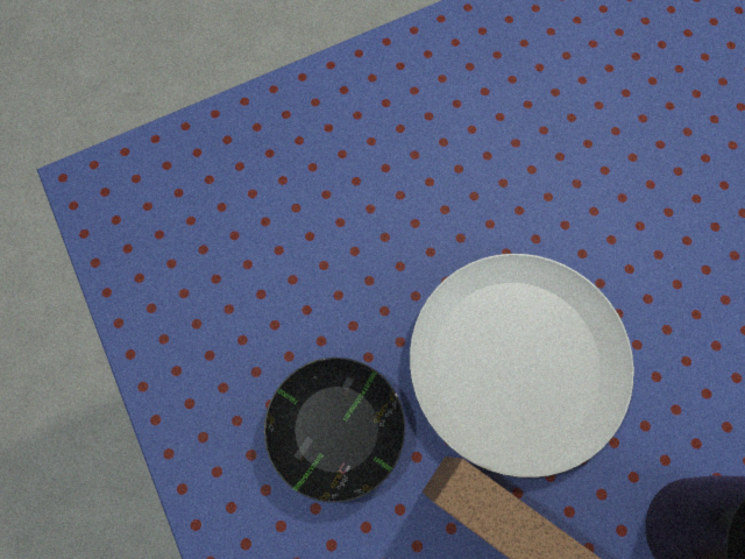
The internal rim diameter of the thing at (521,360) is 17.4 centimetres.
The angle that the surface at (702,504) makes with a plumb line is 1°.
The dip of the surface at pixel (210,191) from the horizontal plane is 0°.
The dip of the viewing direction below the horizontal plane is 75°.
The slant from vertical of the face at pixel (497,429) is 90°.
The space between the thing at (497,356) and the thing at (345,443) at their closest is 1.6 centimetres.
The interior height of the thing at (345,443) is 2.7 centimetres.
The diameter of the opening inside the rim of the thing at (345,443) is 10.4 centimetres.
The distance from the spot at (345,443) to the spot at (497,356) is 14.1 centimetres.
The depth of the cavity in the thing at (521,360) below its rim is 1.7 centimetres.
